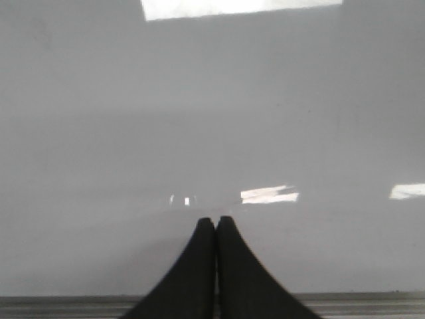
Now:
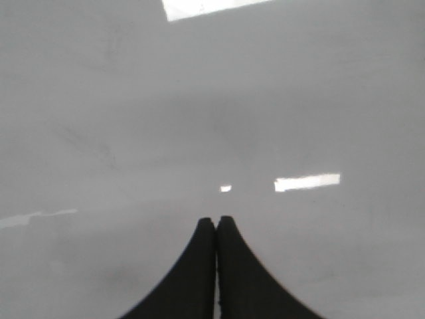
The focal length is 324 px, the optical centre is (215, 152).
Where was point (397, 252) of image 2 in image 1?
[361, 172]
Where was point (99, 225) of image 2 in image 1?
[25, 116]
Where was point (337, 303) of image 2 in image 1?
[292, 224]
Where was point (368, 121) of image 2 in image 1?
[343, 28]
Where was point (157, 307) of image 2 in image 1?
on the gripper
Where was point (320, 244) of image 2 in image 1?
[280, 158]
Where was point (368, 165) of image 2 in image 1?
[339, 75]
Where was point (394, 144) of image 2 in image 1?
[368, 55]
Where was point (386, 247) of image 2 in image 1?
[349, 166]
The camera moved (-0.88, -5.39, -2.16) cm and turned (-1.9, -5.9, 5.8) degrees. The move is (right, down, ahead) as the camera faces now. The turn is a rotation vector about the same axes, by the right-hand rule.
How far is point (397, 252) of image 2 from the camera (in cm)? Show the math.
Match in image 1: (361, 172)
Lens distortion: small
Corrected for the turn = (361, 172) rotated by (1.9, 5.9, -5.8) degrees = (404, 145)
Shift in y = 145 - 252 = -107 px
Pixels from centre = 145 - 152 = -7 px
Depth = (focal length × move down - pixels from centre × move ahead) / shift = (324 × (-5.39) - (-7) × (-2.16)) / (-107) = (-1746.36 - 15.12) / (-107) = -1761.48 / (-107) = 16.5 cm
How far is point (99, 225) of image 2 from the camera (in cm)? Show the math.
Match in image 1: (25, 116)
Lens distortion: small
Corrected for the turn = (25, 116) rotated by (1.9, 5.9, -5.8) degrees = (64, 124)
Shift in y = 124 - 225 = -101 px
Pixels from centre = 124 - 152 = -28 px
Depth = (focal length × move down - pixels from centre × move ahead) / shift = (324 × (-5.39) - (-28) × (-2.16)) / (-101) = (-1746.36 - 60.48) / (-101) = -1806.84 / (-101) = 17.9 cm
